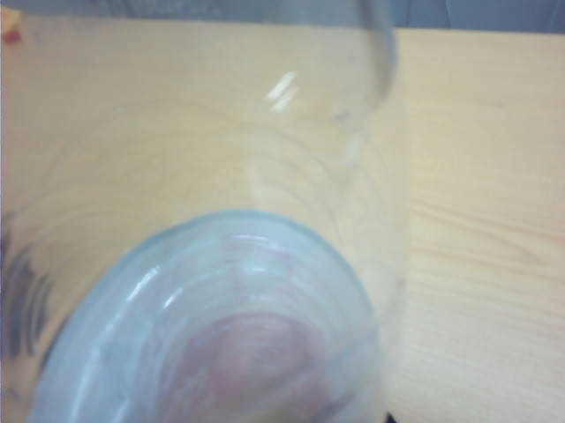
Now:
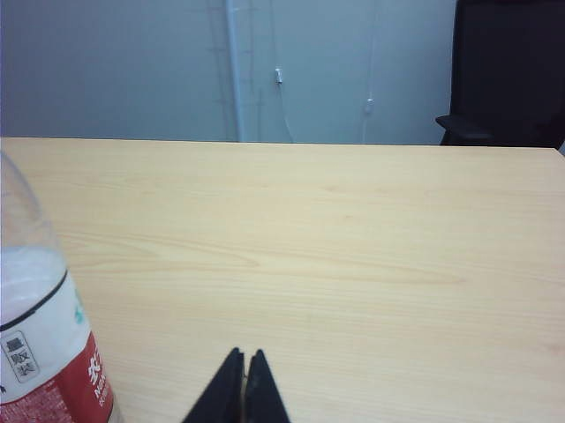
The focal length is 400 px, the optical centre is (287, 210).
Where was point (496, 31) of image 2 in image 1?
out of view
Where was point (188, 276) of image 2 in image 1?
[422, 273]
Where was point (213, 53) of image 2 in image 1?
out of view
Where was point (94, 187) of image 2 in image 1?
[253, 102]
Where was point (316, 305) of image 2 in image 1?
out of view
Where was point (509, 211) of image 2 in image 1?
out of view
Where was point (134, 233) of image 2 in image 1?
[320, 181]
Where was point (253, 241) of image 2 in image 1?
[515, 218]
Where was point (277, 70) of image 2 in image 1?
out of view
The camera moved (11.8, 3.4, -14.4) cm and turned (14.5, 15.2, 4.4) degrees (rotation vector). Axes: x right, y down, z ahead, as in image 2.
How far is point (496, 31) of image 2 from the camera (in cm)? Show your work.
Same point in image 1: out of view, so can't triangulate
Estimated depth ≈ 131.8 cm
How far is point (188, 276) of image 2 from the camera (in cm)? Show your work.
Same point in image 1: (422, 273)
Lens distortion: small
Without the rotation = (422, 273) rotated by (-14.5, -15.2, -4.4) degrees = (324, 370)
Shift in x = 324 − 188 = 136 px
Pixels from centre = 324 − 287 = 37 px
Depth = (focal length × move right − pixels from centre × move ahead) / shift = (400 × 11.8 − 37 × (-14.4)) / 136 = (4720 − (-532.8)) / 136 = 5252.8 / 136 = 38.6 cm
